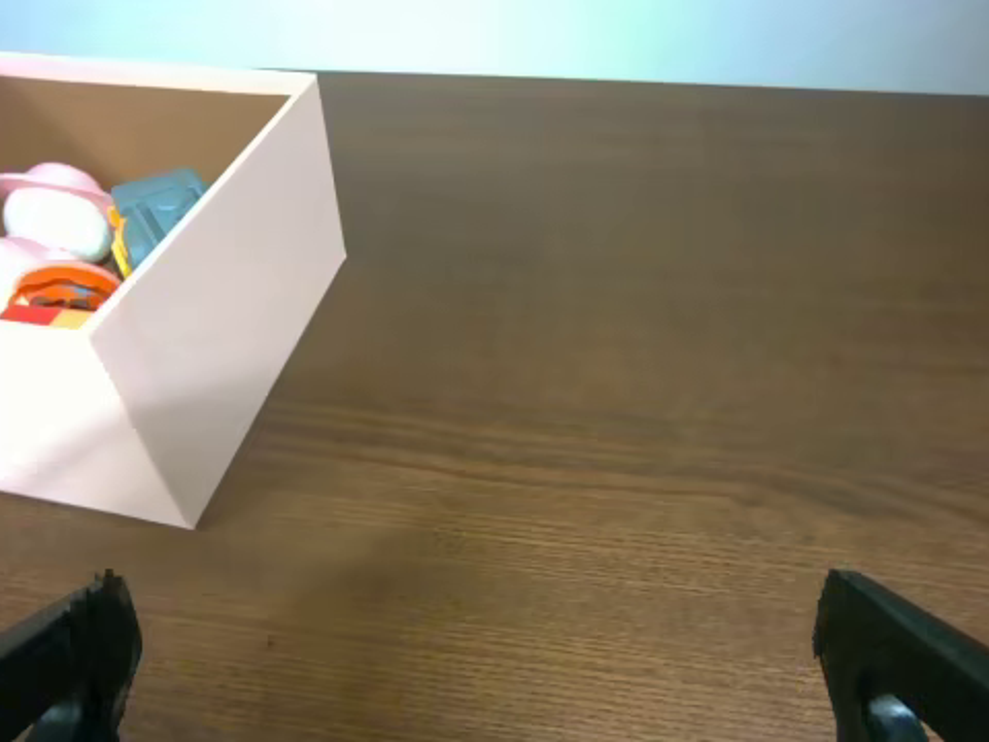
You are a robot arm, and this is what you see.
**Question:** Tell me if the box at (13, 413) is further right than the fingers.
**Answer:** no

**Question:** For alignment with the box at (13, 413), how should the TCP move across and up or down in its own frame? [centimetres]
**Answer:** left: 15.0; down: 3.4

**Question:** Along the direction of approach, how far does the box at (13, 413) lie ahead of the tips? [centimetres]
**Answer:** 12.2

